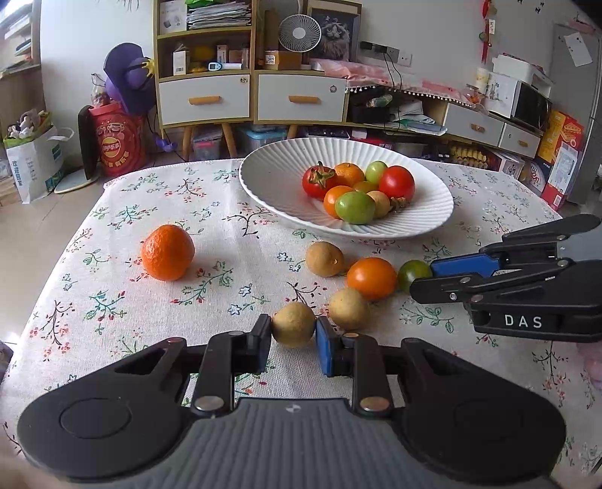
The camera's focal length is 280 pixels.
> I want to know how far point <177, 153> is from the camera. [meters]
1.115 m
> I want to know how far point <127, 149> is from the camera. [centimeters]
101.5 cm
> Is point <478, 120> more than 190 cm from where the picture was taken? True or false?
False
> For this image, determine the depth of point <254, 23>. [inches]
30.0 in
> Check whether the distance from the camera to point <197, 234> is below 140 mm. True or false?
False
